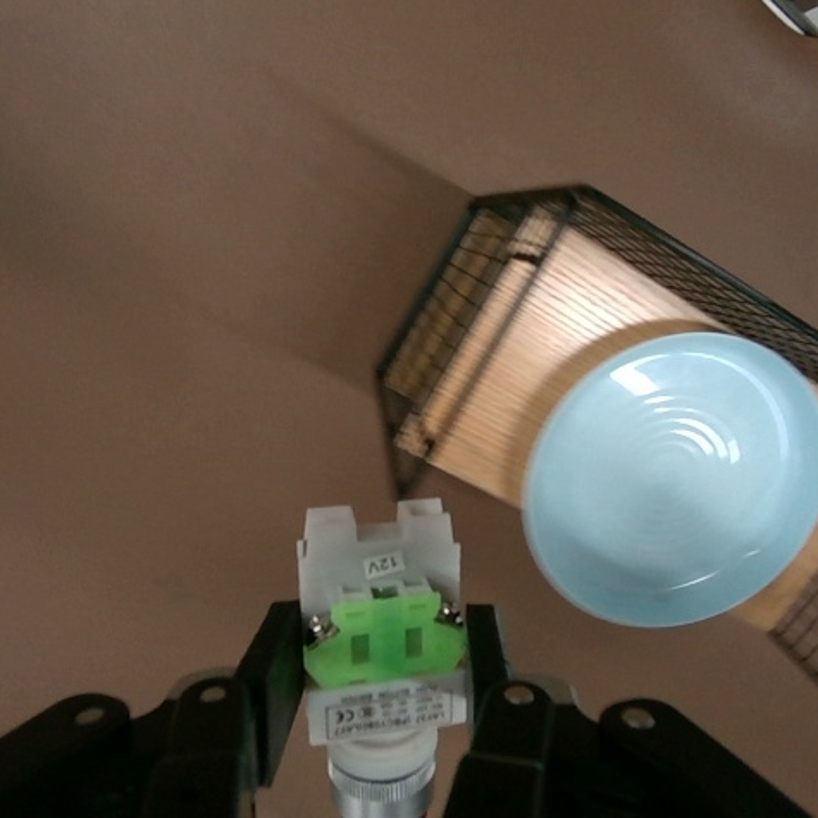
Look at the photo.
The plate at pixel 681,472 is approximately 185 mm in width.
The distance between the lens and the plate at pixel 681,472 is 405 mm.
